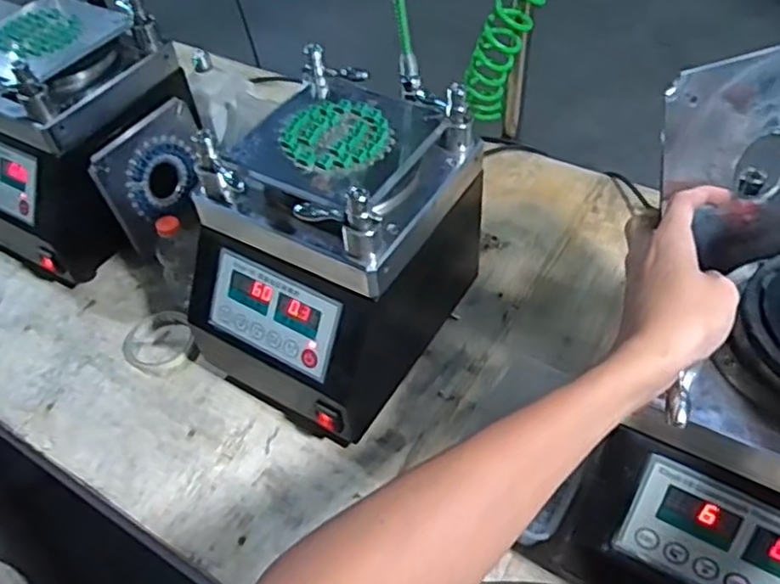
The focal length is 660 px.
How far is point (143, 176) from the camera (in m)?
0.90
